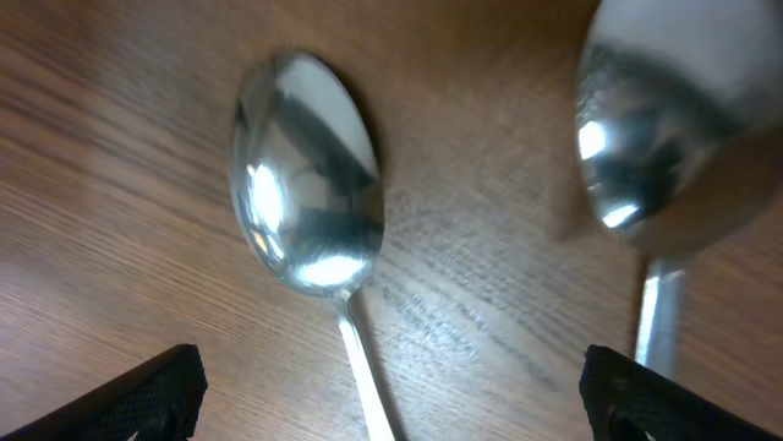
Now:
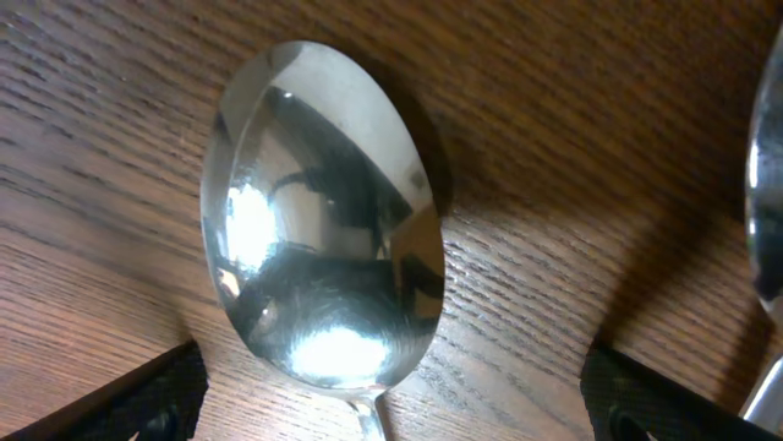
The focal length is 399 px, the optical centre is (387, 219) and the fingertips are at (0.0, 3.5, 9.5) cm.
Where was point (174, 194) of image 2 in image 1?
[214, 159]
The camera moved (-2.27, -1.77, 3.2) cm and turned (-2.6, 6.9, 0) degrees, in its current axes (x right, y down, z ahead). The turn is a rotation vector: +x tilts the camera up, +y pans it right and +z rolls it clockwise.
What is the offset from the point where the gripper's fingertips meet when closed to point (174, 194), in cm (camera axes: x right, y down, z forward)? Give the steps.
In image 1: (214, 159)
Lens distortion: small
With the camera's turn undone = (214, 159) rotated by (2.6, -6.9, 0) degrees = (152, 136)
Parallax in y = 136 - 194 = -58 px
Pixels from centre = 136 - 219 = -83 px
Depth = (focal length * move down - pixels from centre * move ahead) / parallax = (399 * (-1.77) - (-83) * 3.2) / (-58) = (-706.23 - (-265.6)) / (-58) = -440.63 / (-58) = 7.6 cm
Right of the camera = (x - centre x) * depth / focal length = (174 - 387) * 7.6 / 399 = -4.1 cm
Down from the camera = (y - centre y) * depth / focal length = (194 - 219) * 7.6 / 399 = -0.5 cm
From the fingertips = (right, down, depth) - fingertips = (-4.1, -0.5, 7.6) - (0.0, 3.5, 9.5) = (-4.1, -4.0, -1.9) cm
Between the fingers? no
